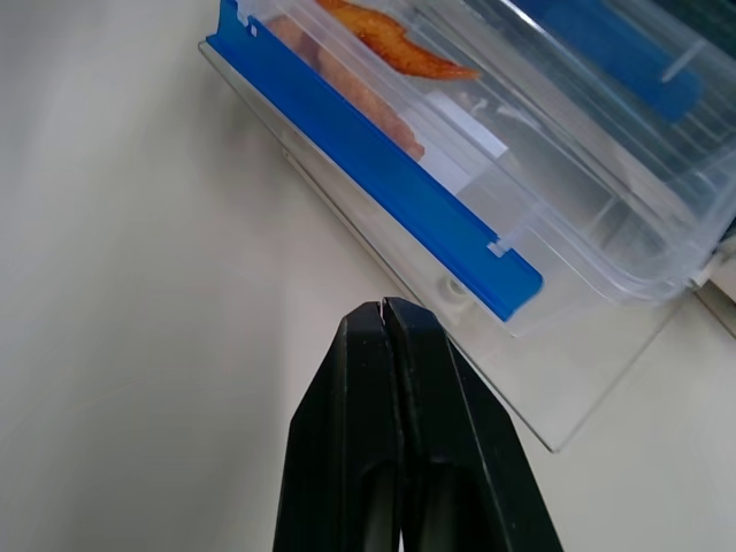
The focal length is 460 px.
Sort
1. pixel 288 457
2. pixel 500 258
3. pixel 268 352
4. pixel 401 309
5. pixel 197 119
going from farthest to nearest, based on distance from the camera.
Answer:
pixel 197 119 → pixel 268 352 → pixel 500 258 → pixel 401 309 → pixel 288 457

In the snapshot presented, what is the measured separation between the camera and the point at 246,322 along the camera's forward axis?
0.197m

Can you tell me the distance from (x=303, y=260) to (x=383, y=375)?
0.151 metres

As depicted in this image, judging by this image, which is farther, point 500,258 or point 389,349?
point 500,258

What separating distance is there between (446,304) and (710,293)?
154 millimetres

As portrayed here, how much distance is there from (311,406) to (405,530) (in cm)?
2.1

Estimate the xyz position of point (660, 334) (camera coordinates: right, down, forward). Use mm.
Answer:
(151, 31, 226)

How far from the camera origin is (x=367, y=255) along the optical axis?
8.65 inches

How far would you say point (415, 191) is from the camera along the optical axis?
148 mm

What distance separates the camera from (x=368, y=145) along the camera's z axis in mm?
152

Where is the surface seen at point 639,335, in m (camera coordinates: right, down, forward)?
(0.138, 0.031, 0.223)

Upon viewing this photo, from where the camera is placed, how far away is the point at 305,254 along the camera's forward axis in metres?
0.215

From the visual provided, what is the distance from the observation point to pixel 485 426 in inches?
2.42

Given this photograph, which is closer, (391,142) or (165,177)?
(391,142)

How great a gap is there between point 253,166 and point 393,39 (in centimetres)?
9.0

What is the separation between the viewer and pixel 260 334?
0.642ft

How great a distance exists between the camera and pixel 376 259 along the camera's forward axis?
0.719ft

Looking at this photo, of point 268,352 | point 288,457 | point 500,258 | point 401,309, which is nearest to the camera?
point 288,457

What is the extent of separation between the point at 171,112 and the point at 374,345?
0.710ft

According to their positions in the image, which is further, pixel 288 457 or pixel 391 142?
pixel 391 142

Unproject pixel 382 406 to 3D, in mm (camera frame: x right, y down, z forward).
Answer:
(3, 18, 62)

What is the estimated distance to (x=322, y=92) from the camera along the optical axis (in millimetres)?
154

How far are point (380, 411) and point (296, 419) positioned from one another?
1.2 centimetres
